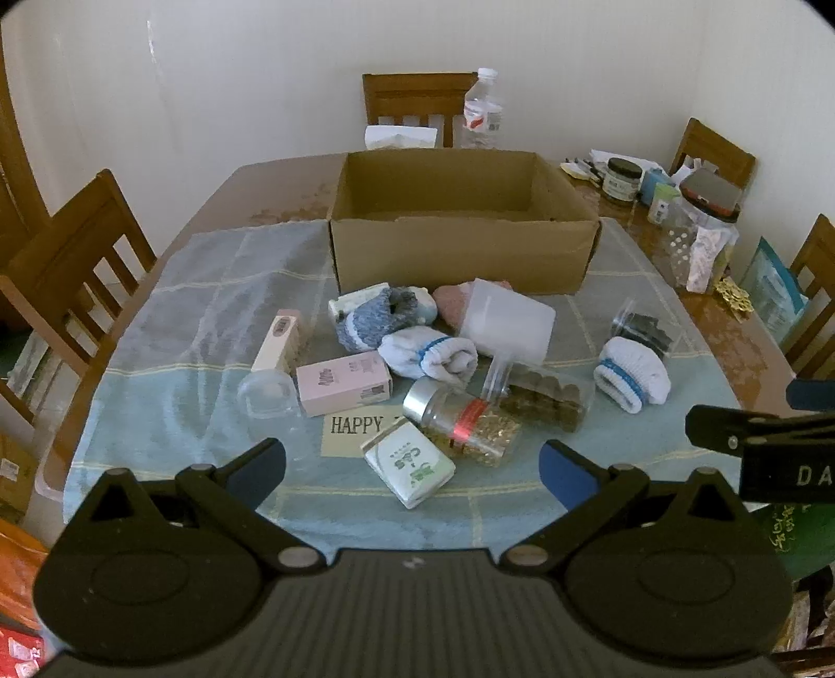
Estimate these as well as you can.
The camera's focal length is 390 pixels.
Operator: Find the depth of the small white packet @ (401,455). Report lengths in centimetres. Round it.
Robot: The small white packet @ (401,455) is at a depth of 29 centimetres.
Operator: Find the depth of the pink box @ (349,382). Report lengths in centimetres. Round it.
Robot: The pink box @ (349,382) is at a depth of 33 centimetres.
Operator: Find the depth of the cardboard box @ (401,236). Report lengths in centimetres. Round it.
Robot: The cardboard box @ (401,236) is at a depth of 37 centimetres.
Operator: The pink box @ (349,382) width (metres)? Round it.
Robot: The span of the pink box @ (349,382) from edge to edge is 0.05 metres.
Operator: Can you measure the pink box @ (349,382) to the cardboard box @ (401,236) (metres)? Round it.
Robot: The segment joining the pink box @ (349,382) and the cardboard box @ (401,236) has a length of 0.15 metres.
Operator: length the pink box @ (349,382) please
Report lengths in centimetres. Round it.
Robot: The longest side of the pink box @ (349,382) is approximately 8 centimetres.
